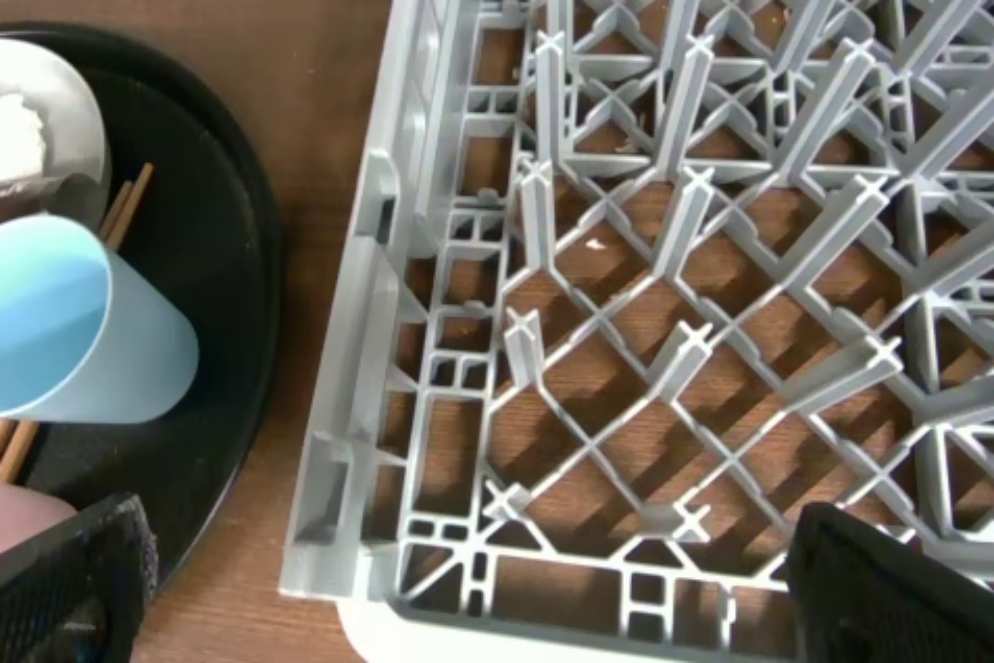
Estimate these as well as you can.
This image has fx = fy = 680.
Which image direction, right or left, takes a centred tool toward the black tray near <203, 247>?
left
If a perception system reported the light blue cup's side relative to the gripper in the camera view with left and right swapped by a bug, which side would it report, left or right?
right
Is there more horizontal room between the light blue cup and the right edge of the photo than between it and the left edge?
yes
